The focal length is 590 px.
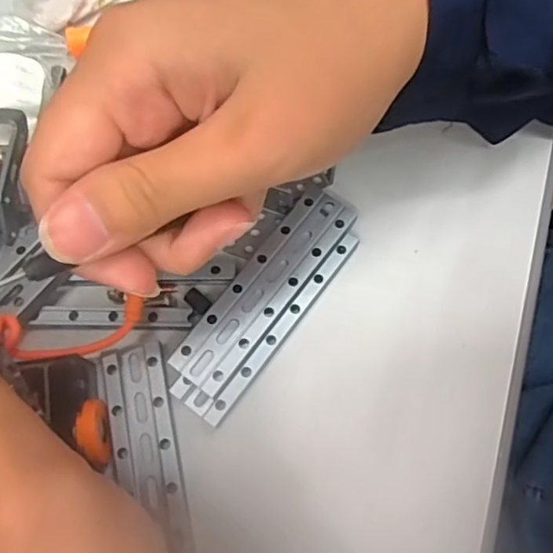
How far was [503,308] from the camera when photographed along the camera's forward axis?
250 mm

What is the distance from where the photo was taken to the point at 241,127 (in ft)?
0.46

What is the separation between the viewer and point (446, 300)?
250 millimetres

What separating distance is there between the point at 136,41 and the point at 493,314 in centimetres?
18.0

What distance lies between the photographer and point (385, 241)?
255mm

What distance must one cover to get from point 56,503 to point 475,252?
19.9 cm

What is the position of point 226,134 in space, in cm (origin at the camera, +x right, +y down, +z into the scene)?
(-1.2, -3.4, 14.2)

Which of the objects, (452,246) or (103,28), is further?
(452,246)

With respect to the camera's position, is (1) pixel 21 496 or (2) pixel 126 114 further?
(2) pixel 126 114

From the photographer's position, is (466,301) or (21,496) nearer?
(21,496)

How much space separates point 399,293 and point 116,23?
0.16 m

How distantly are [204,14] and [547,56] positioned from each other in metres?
0.11

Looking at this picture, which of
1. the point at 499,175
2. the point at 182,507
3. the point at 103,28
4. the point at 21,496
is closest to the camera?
the point at 21,496

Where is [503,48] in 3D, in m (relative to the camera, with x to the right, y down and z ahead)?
(0.069, -0.070, 0.182)

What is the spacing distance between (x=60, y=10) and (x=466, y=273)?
220 mm

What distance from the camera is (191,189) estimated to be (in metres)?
0.15

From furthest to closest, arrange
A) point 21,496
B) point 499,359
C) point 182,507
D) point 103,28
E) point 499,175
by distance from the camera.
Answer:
point 499,175, point 499,359, point 182,507, point 103,28, point 21,496

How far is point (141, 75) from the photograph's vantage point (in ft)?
0.45

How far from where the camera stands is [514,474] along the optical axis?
1.230ft

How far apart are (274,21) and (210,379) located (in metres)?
0.13

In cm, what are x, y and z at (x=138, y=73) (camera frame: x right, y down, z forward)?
(-3.2, -4.7, 13.7)

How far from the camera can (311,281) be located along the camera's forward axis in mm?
241

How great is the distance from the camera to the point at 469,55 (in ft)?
0.60
